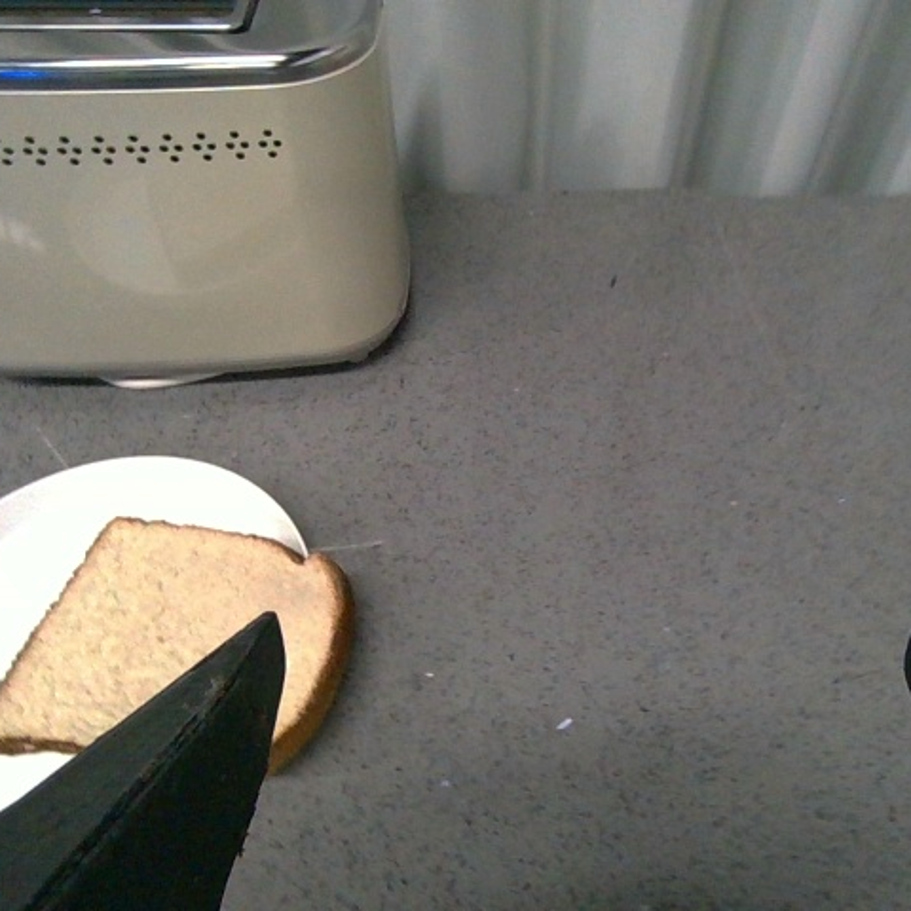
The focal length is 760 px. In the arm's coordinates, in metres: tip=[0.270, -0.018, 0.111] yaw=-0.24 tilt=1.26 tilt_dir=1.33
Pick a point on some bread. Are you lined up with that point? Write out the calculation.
Bread: pixel (162, 593)
Going straight down, the gripper lands: below the image
Gap right in the image: about -0.160 m
Gap up in the image: about 0.124 m
Image right, in the arm's axes = (cos(yaw), sin(yaw)) = (cos(-0.24), sin(-0.24)) = (0.971, -0.238)
Image up, in the arm's axes = (-sin(yaw), cos(yaw)) = (0.238, 0.971)
Move = gap right * image right + gap up * image up = -0.160 * (0.971, -0.238) + 0.124 * (0.238, 0.971) = (-0.126, 0.158) m
New position = tip + move = (0.270, -0.018) + (-0.126, 0.158) = (0.144, 0.140) m
Length of the move = sqrt((-0.126)^2 + 0.158^2) = 0.202 m
Lined up (within 0.02 m)? 0.202 >= 0.02, so no
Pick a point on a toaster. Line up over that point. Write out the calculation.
Toaster: pixel (158, 185)
Going straight down, the gripper lands: below the image
Gap right in the image: about -0.162 m
Gap up in the image: about 0.252 m
Image right, in the arm's axes = (cos(yaw), sin(yaw)) = (cos(-0.24), sin(-0.24)) = (0.971, -0.238)
Image up, in the arm's axes = (-sin(yaw), cos(yaw)) = (0.238, 0.971)
Move = gap right * image right + gap up * image up = -0.162 * (0.971, -0.238) + 0.252 * (0.238, 0.971) = (-0.097, 0.283) m
New position = tip + move = (0.270, -0.018) + (-0.097, 0.283) = (0.173, 0.265) m
Length of the move = sqrt((-0.097)^2 + 0.283^2) = 0.299 m
Lined up to begin with (within 0.02 m)? 0.299 >= 0.02, so no
